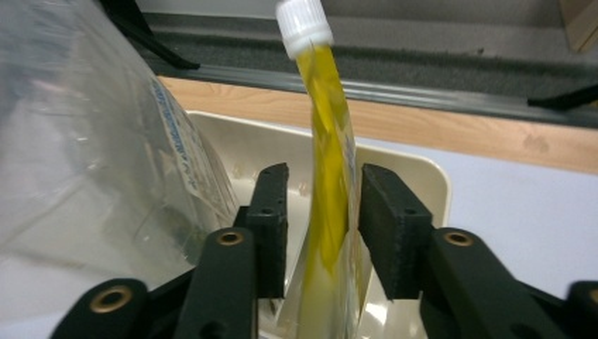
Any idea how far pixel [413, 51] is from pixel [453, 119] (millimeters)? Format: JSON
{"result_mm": 1043}
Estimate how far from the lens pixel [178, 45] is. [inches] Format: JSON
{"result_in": 59.3}
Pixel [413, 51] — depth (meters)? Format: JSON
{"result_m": 1.269}
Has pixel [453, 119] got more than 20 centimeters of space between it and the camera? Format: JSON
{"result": true}
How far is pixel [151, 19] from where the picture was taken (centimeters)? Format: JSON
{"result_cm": 160.6}
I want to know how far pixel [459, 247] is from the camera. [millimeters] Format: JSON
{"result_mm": 65}
